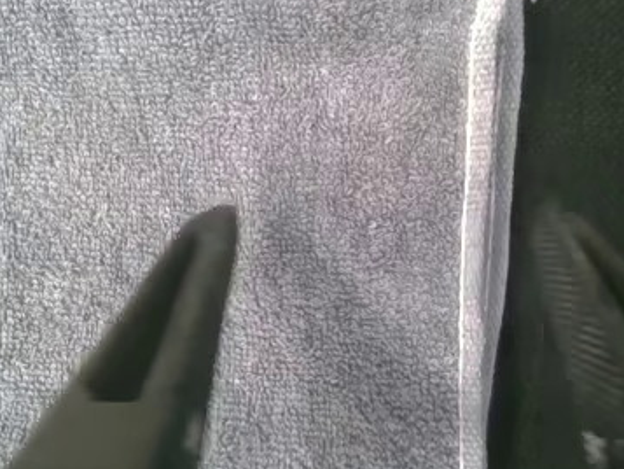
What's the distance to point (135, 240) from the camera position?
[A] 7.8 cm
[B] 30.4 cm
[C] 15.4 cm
C
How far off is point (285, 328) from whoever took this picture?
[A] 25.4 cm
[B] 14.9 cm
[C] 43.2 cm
B
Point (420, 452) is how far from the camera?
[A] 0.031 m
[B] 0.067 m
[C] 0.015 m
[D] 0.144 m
D
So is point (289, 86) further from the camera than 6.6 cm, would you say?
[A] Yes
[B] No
A
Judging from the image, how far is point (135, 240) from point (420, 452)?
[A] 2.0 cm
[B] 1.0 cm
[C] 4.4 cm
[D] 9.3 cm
D
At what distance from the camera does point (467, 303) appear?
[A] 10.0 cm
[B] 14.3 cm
B
